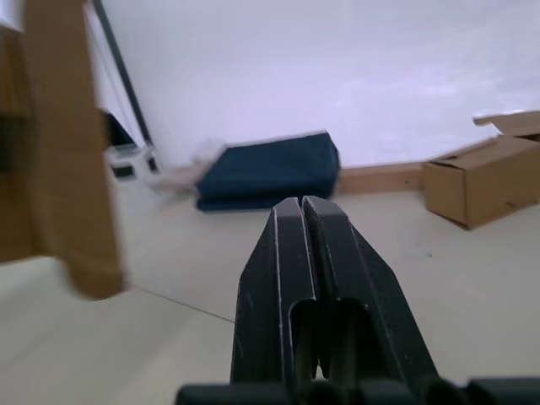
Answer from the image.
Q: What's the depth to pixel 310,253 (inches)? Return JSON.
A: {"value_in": 2.8}
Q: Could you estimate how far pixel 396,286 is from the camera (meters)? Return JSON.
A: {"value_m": 0.065}
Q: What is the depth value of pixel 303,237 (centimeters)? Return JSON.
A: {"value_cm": 7.2}
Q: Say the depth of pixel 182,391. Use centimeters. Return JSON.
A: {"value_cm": 4.9}
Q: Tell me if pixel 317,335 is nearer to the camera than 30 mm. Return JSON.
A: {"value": false}
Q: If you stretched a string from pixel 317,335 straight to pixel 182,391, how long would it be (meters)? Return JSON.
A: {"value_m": 0.027}
